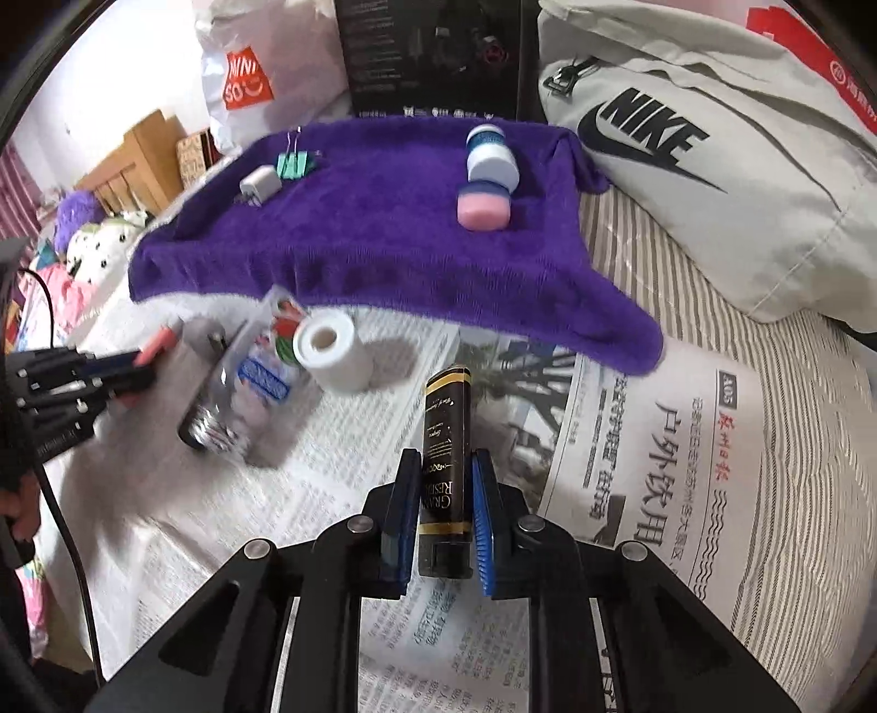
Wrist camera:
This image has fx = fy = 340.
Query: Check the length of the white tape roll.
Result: 0.040 m
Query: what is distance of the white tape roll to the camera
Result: 0.141 m
